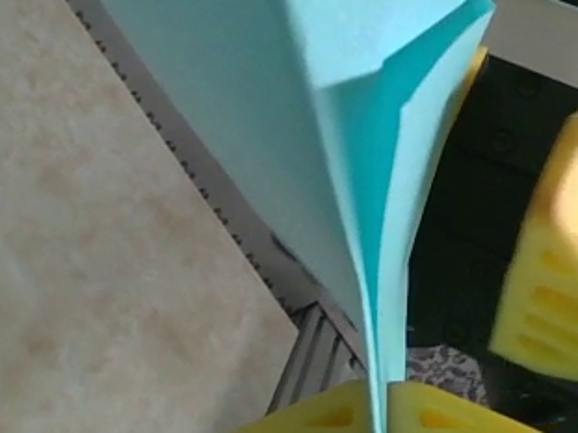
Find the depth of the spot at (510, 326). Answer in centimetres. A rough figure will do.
I'd estimate 13 centimetres.

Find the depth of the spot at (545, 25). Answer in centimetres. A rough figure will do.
I'd estimate 18 centimetres.

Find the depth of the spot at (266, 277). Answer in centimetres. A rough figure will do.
I'd estimate 76 centimetres.

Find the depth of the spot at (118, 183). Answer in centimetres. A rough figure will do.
I'd estimate 61 centimetres.

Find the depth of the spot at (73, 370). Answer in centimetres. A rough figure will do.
I'd estimate 48 centimetres.

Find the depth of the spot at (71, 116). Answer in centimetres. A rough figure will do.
I'd estimate 59 centimetres.

